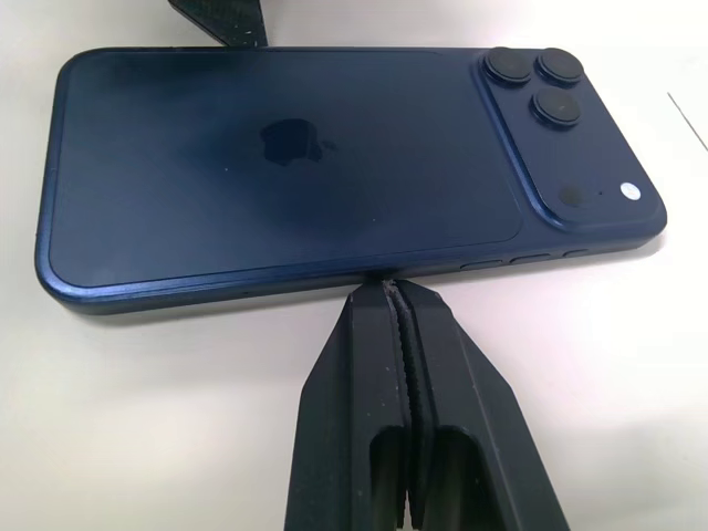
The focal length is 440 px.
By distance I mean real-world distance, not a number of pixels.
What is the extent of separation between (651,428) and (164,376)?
0.109 meters

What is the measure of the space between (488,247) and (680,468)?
0.212 ft

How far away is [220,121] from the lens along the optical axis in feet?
0.341

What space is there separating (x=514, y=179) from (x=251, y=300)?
0.071 metres

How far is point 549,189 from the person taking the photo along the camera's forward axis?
0.109 metres

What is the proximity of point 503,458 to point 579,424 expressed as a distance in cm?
5.4

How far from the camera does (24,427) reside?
0.084m

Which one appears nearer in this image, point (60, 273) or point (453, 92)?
point (60, 273)

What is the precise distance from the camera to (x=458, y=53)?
13.0 cm

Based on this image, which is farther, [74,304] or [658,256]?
[658,256]

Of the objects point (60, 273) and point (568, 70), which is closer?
point (60, 273)

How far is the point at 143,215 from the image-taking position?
9.0 cm

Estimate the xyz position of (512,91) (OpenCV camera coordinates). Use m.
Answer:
(0.047, -0.050, 0.125)

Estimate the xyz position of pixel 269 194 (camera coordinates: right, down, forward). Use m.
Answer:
(-0.017, -0.016, 0.096)

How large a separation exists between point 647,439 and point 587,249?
4.6 centimetres

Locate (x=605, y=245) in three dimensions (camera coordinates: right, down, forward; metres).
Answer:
(0.065, -0.005, 0.110)

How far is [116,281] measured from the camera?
0.270ft

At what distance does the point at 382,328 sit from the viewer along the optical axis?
0.072 meters

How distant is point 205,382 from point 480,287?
0.068 meters

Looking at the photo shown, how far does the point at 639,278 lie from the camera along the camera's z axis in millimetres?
116

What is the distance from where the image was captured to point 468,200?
10.4 cm
